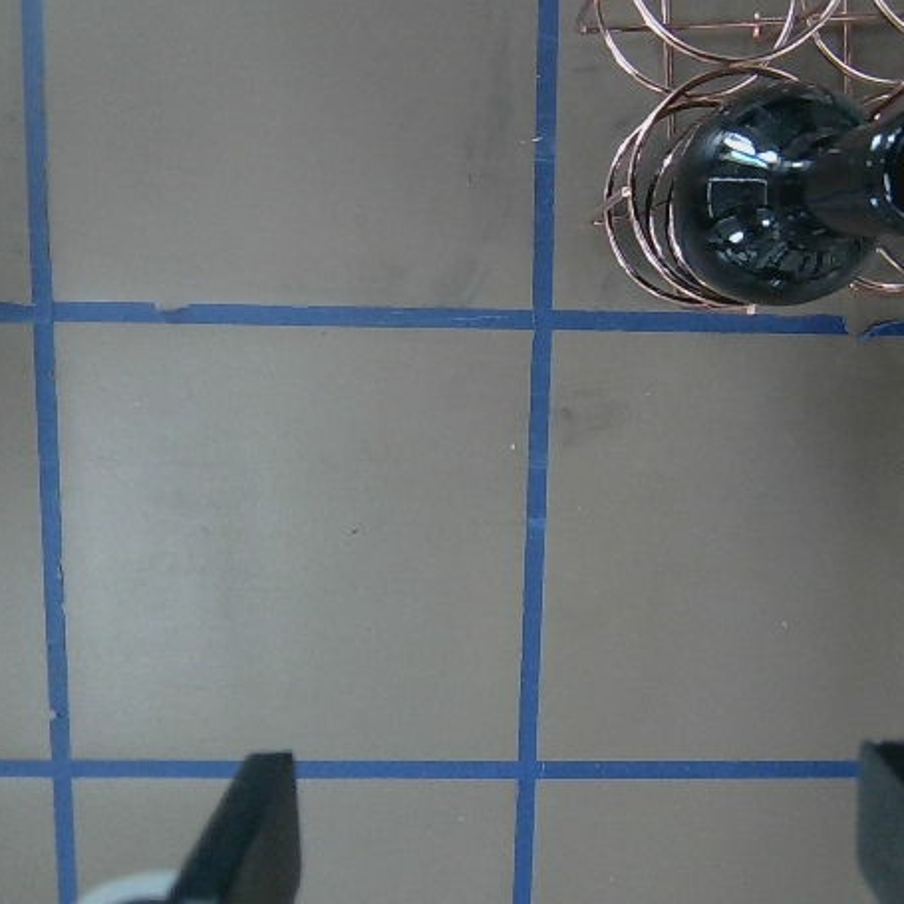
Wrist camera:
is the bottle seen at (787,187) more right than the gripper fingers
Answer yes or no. Yes
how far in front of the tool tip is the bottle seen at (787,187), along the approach In the pointing direction, the distance still to close between the jaws and the bottle seen at (787,187) is 12.1 cm.
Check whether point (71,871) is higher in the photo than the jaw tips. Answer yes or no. No.
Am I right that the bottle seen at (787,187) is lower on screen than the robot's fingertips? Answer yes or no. No.
